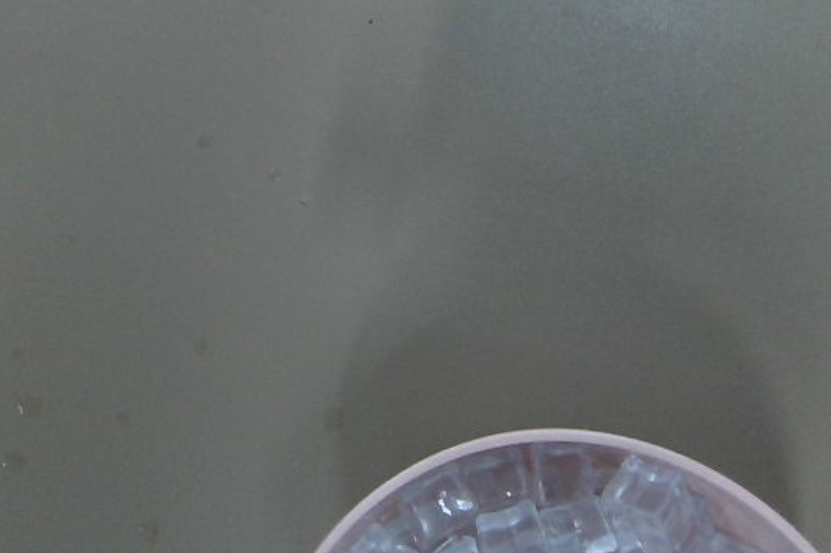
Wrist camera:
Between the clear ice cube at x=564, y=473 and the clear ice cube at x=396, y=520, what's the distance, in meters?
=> 0.066m
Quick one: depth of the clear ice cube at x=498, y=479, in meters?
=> 0.278m
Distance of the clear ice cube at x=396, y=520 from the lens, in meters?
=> 0.273m
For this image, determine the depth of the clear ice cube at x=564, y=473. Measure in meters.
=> 0.273m
